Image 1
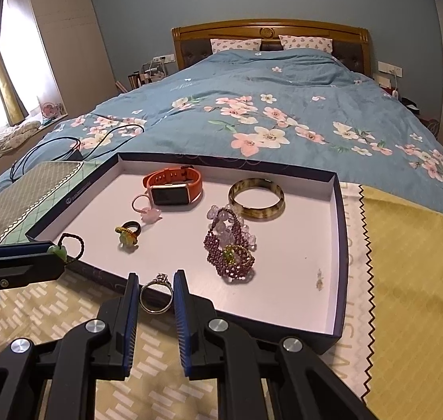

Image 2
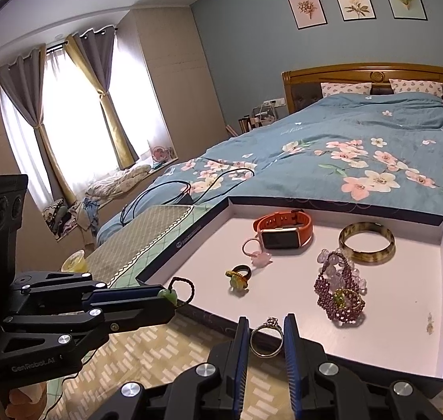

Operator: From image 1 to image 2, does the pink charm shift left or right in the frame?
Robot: right
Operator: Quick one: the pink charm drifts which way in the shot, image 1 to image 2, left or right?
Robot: right
